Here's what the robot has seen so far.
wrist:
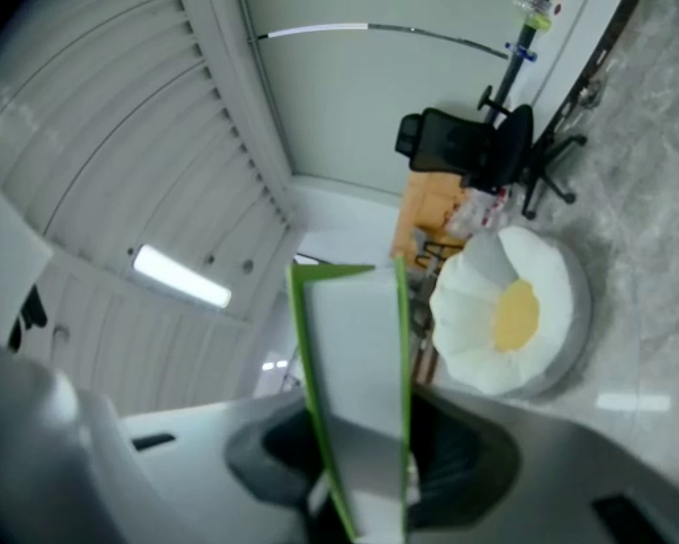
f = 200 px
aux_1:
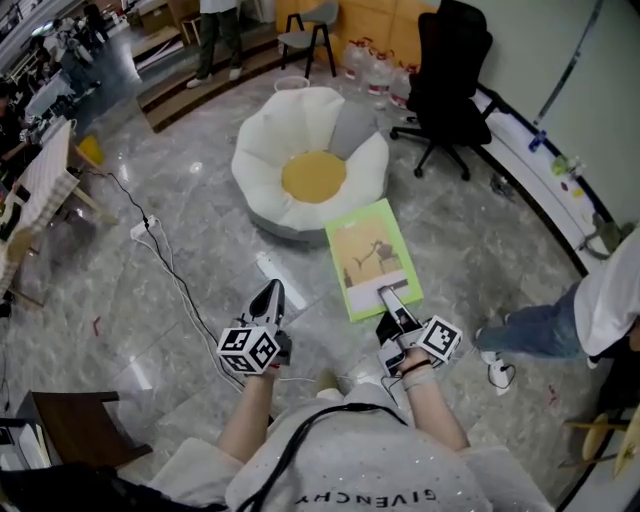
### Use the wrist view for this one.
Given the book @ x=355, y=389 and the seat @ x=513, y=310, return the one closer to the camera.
book

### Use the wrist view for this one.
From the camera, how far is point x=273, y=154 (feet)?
6.7

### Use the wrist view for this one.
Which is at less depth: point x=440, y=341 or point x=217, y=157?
point x=440, y=341

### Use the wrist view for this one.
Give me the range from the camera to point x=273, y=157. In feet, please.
6.7

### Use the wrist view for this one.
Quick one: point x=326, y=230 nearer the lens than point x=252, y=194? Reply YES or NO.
NO

